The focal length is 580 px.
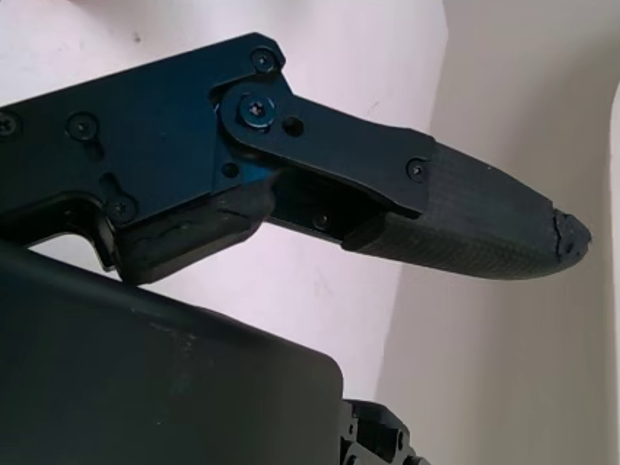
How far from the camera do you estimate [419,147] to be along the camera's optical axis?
0.098 meters

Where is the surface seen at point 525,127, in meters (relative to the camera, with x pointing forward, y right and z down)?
(0.702, 0.264, -0.129)

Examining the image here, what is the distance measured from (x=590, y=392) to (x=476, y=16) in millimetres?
536

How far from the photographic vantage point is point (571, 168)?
2.148 feet

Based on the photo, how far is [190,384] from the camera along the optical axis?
70 millimetres

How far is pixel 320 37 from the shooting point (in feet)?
1.469

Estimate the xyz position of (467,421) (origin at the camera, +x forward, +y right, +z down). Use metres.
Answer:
(0.568, 0.154, 0.185)

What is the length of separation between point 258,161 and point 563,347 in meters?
0.557

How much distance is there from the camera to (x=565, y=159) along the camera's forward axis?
66.2cm

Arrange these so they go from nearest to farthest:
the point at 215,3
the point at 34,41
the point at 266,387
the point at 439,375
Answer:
1. the point at 266,387
2. the point at 34,41
3. the point at 215,3
4. the point at 439,375

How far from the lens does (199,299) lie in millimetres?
333

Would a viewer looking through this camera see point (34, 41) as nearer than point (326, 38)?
Yes

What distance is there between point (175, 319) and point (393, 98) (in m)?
0.581

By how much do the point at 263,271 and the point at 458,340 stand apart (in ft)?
0.970

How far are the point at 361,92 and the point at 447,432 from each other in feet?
1.117

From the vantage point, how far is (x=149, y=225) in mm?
83

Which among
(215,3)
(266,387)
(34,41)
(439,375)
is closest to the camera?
(266,387)

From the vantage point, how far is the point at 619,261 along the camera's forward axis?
0.476 metres

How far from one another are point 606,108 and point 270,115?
696 mm

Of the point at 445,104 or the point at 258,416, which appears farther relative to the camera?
the point at 445,104

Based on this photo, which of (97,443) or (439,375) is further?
(439,375)

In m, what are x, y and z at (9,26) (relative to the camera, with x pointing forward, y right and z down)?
(0.208, -0.112, -0.077)

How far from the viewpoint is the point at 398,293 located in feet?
2.160
